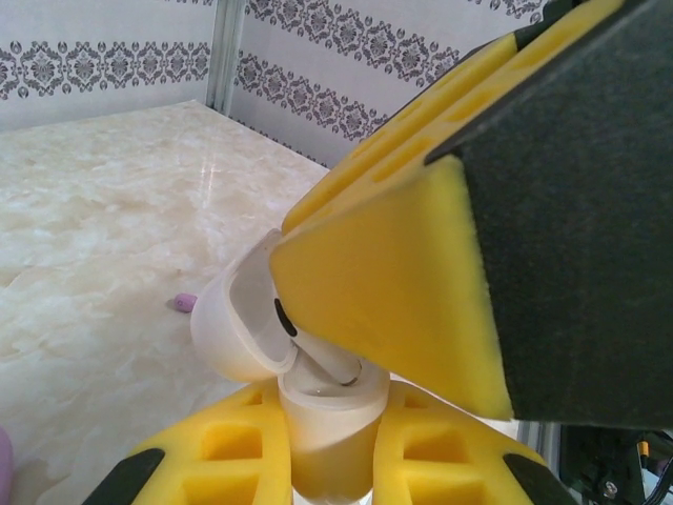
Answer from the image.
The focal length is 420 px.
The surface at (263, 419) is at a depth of 7.0 cm.
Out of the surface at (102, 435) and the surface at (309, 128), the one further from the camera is the surface at (309, 128).
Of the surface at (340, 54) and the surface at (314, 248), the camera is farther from the surface at (340, 54).
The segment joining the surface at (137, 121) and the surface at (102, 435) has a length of 54.1 cm.
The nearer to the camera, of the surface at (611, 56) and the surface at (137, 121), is the surface at (611, 56).
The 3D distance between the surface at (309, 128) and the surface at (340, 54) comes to 14.7 cm.
